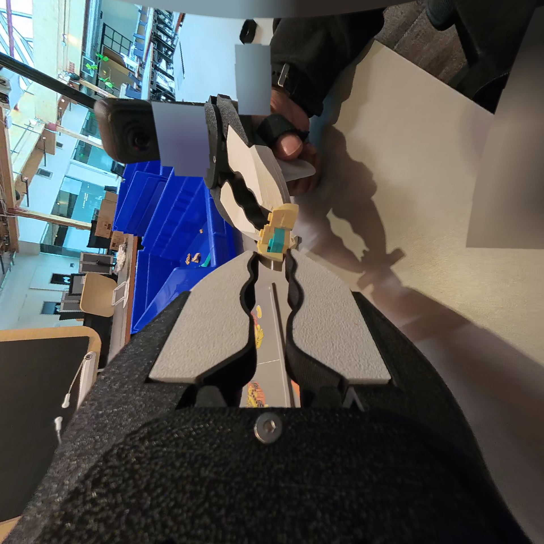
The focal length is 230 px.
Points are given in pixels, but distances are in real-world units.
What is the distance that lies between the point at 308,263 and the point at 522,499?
0.532 ft

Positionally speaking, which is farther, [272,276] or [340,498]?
[272,276]

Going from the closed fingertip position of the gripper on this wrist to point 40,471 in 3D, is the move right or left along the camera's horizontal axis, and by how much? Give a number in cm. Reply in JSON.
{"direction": "left", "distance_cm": 40.1}

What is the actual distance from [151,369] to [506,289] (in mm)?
184

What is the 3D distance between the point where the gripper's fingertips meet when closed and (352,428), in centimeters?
10.6

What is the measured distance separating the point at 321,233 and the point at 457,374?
163mm

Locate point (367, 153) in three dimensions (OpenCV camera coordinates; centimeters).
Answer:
(9.2, -11.5, 22.1)

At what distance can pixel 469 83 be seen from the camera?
0.187 metres

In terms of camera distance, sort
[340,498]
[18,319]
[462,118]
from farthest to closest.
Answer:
[18,319], [462,118], [340,498]

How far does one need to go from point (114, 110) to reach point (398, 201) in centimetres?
23.0

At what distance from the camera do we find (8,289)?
4971 mm

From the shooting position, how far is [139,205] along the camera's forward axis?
64.2 centimetres

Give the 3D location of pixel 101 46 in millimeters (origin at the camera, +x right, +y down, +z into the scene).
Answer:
(-3440, -4540, 4591)

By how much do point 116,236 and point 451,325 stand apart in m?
2.811

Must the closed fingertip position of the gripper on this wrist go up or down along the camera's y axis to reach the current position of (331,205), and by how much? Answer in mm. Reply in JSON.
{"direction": "up", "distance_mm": 61}

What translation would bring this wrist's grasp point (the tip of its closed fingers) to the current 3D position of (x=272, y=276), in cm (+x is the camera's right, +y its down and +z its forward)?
(0.1, 1.7, 16.1)

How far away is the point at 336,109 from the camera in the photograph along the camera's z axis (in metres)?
0.261

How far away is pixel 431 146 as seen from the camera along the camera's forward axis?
0.177 meters

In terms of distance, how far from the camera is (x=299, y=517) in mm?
38

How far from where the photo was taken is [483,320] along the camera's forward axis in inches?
5.45

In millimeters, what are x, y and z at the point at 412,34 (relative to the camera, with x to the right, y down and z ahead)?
(628, -1066, 1024)

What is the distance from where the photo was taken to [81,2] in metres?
4.156

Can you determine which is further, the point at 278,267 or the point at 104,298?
the point at 104,298

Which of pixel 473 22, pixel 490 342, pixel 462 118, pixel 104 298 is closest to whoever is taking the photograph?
pixel 490 342

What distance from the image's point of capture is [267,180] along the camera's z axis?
15.1cm

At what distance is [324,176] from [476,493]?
26.4 cm
